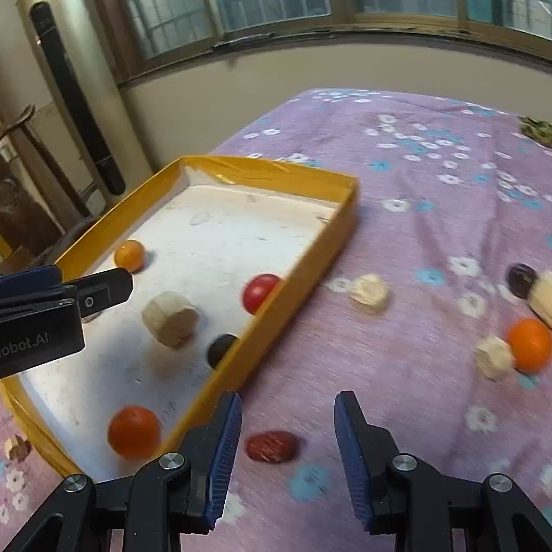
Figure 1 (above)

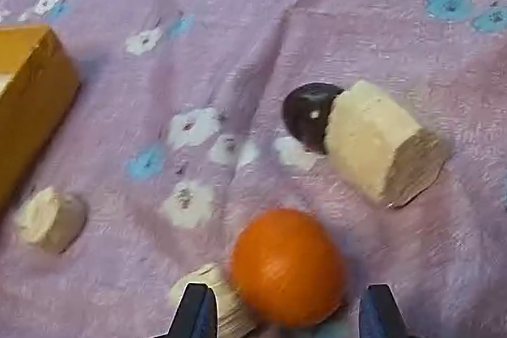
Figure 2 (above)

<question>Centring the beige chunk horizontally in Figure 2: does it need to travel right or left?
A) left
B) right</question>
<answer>A) left</answer>
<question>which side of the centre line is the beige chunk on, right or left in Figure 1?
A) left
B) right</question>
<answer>A) left</answer>
